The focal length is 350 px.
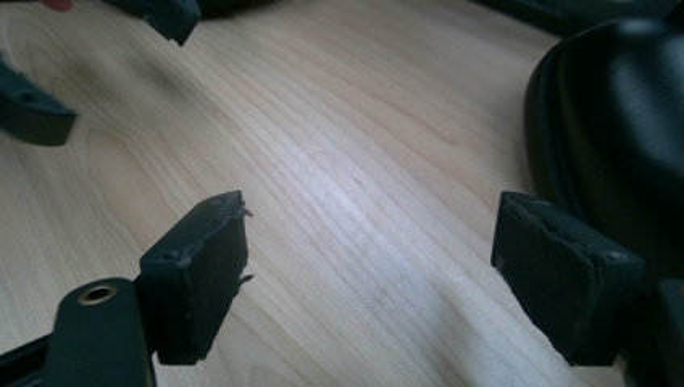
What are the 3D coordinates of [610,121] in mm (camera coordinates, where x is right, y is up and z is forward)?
(92, 24, 119)

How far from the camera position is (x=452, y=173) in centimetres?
16.0

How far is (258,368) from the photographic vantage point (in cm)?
12.6

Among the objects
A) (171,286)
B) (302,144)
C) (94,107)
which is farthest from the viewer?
(94,107)

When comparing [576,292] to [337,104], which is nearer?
[576,292]

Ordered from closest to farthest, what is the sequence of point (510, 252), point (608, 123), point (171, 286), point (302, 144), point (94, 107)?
point (171, 286), point (510, 252), point (608, 123), point (302, 144), point (94, 107)

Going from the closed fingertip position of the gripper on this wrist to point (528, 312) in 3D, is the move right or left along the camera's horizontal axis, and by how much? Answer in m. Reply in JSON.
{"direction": "right", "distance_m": 0.036}

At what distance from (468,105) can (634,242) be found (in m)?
0.10

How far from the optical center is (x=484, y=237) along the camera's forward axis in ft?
0.47

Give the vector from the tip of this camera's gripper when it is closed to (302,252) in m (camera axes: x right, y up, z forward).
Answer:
(-0.025, -0.018, 0.035)

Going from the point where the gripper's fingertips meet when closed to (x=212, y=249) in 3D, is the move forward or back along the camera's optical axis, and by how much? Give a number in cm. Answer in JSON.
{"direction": "back", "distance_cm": 4.0}

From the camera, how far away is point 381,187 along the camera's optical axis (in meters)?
0.16

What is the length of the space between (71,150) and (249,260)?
0.403 feet

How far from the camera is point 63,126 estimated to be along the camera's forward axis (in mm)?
108

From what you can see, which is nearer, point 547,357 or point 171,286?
point 171,286

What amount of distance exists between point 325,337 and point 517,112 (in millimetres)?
140

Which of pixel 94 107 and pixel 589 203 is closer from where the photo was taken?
pixel 589 203

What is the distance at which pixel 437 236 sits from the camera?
14.6cm

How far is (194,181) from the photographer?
169 mm

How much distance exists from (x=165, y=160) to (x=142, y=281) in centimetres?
13.0

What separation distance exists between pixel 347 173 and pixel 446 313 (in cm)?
7.4

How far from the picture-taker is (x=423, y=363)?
0.12 metres

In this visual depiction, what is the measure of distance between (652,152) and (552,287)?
7.1 centimetres

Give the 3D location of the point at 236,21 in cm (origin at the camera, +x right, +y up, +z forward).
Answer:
(-6.9, 11.3, 23.0)

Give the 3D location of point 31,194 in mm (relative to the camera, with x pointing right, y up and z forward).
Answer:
(-155, -1, 174)

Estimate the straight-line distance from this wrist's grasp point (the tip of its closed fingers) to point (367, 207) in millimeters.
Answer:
43

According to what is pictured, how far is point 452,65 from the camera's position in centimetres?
19.4
